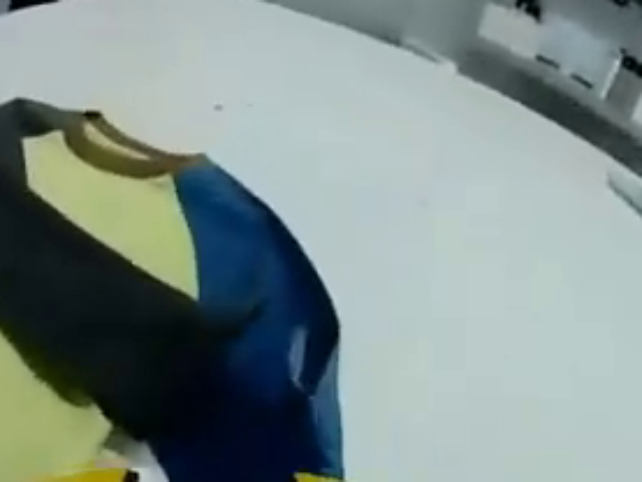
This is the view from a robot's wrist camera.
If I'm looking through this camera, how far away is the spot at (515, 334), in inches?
14.0 inches
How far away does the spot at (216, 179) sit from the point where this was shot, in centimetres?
37.3 centimetres
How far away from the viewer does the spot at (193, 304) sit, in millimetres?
251 millimetres
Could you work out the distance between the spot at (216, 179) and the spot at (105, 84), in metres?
0.227 metres
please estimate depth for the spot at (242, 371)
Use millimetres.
253 millimetres
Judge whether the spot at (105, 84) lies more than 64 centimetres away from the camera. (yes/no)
no
